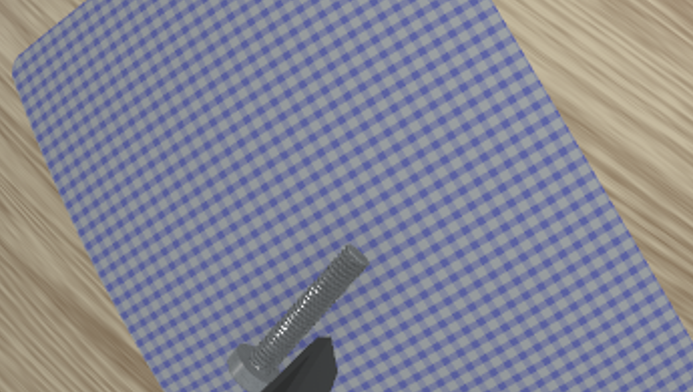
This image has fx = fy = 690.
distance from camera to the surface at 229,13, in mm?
377 millimetres
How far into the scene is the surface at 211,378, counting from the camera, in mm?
391 millimetres
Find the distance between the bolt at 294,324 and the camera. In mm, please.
355 millimetres
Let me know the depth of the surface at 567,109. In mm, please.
340 millimetres
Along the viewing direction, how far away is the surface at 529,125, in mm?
344 millimetres
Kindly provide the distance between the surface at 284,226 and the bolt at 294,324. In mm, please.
54 millimetres
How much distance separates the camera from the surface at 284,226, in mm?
376 millimetres
